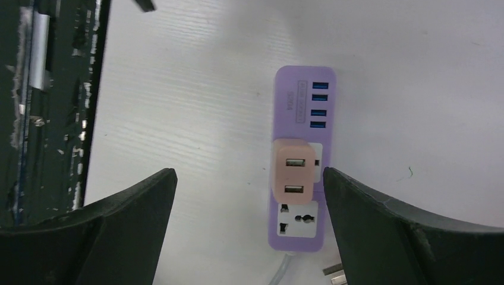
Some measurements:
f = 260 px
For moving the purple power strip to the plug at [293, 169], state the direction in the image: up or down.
down

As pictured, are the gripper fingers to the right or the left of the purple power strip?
left

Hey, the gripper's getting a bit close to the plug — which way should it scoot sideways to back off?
left

